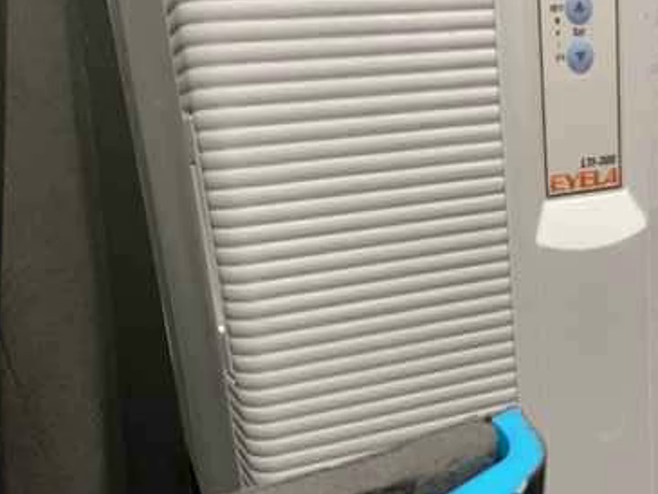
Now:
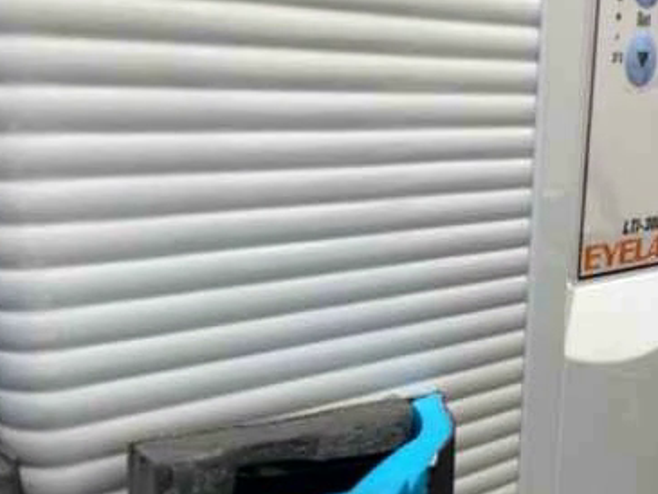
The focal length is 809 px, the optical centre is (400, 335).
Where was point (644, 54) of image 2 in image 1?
[581, 53]
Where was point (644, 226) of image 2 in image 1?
[599, 162]
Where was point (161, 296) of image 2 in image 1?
[284, 202]
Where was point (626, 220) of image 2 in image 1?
[582, 159]
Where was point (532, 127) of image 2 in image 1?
[498, 104]
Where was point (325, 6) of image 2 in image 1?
[359, 53]
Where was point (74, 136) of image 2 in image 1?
[241, 127]
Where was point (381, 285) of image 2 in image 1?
[404, 198]
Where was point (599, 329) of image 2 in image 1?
[567, 228]
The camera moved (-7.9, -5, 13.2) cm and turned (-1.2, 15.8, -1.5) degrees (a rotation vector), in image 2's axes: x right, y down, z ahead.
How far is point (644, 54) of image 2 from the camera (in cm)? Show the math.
In image 1: (581, 53)
Lens distortion: small
Corrected for the turn = (581, 53) rotated by (1.2, -15.8, 1.5) degrees = (363, 43)
Shift in x = 363 - 644 = -281 px
Pixels from centre = 363 - 400 = -37 px
Depth = (focal length * move right - pixels from centre * move ahead) / shift = (809 * (-7.9) - (-37) * 13.2) / (-281) = (-6391.1 - (-488.4)) / (-281) = -5902.7 / (-281) = 21.0 cm
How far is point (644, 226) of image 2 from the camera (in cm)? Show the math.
In image 1: (599, 162)
Lens distortion: small
Corrected for the turn = (599, 162) rotated by (1.2, -15.8, 1.5) degrees = (377, 152)
Shift in x = 377 - 644 = -267 px
Pixels from centre = 377 - 400 = -23 px
Depth = (focal length * move right - pixels from centre * move ahead) / shift = (809 * (-7.9) - (-23) * 13.2) / (-267) = (-6391.1 - (-303.6)) / (-267) = -6087.5 / (-267) = 22.8 cm
